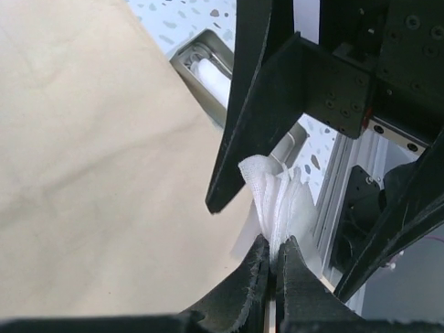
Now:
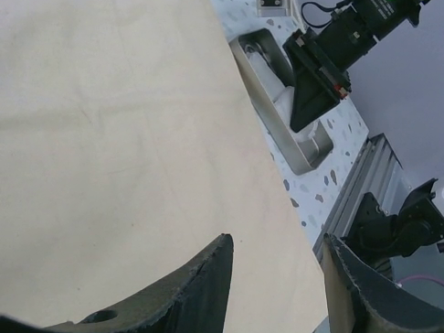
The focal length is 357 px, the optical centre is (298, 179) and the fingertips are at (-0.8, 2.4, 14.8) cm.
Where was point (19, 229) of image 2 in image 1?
out of view
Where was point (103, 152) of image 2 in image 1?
[60, 232]
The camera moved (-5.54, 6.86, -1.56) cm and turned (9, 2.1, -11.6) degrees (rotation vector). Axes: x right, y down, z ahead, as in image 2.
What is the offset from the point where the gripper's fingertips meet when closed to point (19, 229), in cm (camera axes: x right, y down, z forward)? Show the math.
Match in image 1: out of view, so can't triangulate
Depth ≈ 23.2 cm
Right of the camera ≈ -18.4 cm
Down from the camera ≈ 3.3 cm
Offset = (right, down, depth) - fingertips = (-18.4, 3.3, 23.2) - (-0.8, 2.4, 14.8) = (-17.6, 0.9, 8.4) cm
Between the fingers? no
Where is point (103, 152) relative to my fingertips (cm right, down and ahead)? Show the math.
Match in image 1: (60, 232)
Lens distortion: small
With the camera's turn undone = (60, 232) rotated by (-9, -2.1, 11.6) degrees = (22, 239)
Disparity in y = 239 - 152 = 87 px
Pixels from centre = 239 - 179 = 60 px
Depth = (focal length · move down - pixels from centre · move ahead) / disparity = (357 · 6.86 - 60 · (-1.56)) / 87 = (2449.02 - (-93.6)) / 87 = 2542.62 / 87 = 29.2 cm
Right of the camera ≈ -16.1 cm
Down from the camera ≈ -2.2 cm
Offset = (right, down, depth) - fingertips = (-16.1, -2.2, 29.2) - (-0.8, 2.4, 14.8) = (-15.3, -4.6, 14.4) cm
Between the fingers? no
